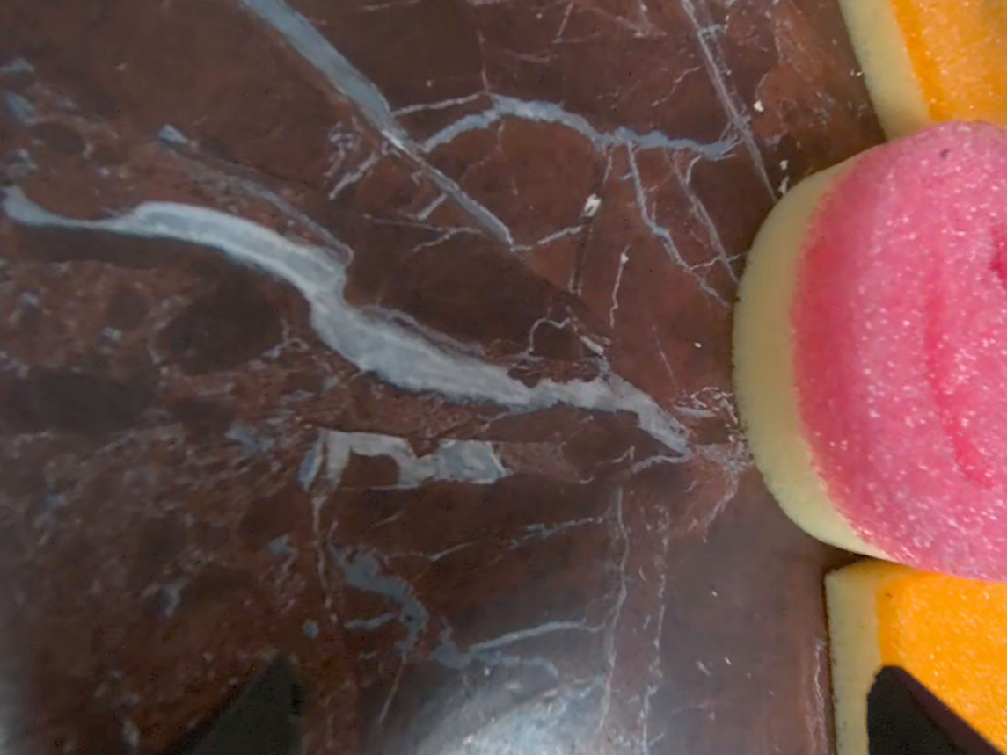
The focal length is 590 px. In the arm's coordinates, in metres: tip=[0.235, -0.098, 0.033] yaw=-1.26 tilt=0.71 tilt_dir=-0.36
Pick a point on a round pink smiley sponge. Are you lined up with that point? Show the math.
Round pink smiley sponge: at (926, 369)
Spot straight below the gripper: (510, 647)
Offset right in the image: about 0.078 m
Offset up in the image: about 0.052 m
Image right, in the arm's axes = (cos(yaw), sin(yaw)) = (cos(-1.26), sin(-1.26)) = (0.306, -0.952)
Image up, in the arm's axes = (-sin(yaw), cos(yaw)) = (0.952, 0.306)
Move = offset right * image right + offset up * image up = 0.078 * (0.306, -0.952) + 0.052 * (0.952, 0.306) = (0.073, -0.058) m
Goal = tip + move = (0.235, -0.098) + (0.073, -0.058) = (0.308, -0.156) m
Distance to move = sqrt(0.073^2 + (-0.058)^2) = 0.093 m
Lined up (within 0.02 m)? 0.093 >= 0.02, so no
